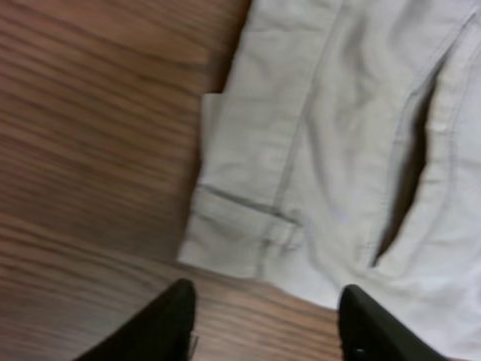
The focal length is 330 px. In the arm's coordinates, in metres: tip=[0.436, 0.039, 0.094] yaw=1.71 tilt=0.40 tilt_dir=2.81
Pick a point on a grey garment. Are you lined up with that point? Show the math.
Grey garment: at (479, 277)
Where the gripper would land: (243, 238)
Gap right in the image ≈ 0.142 m
Gap up in the image ≈ -0.033 m
Image right, in the arm's axes = (cos(yaw), sin(yaw)) = (cos(1.71), sin(1.71)) = (-0.139, 0.990)
Image up, in the arm's axes = (-sin(yaw), cos(yaw)) = (-0.990, -0.139)
Move = gap right × image right + gap up × image up = 0.142 × (-0.139, 0.990) + (-0.033) × (-0.990, -0.139) = (0.013, 0.145) m
Goal = tip + move = (0.436, 0.039) + (0.013, 0.145) = (0.449, 0.184) m
Length of the move = √(0.013² + 0.145²) = 0.146 m
Lined up (within 0.02 m)? 0.146 ≥ 0.02, so no
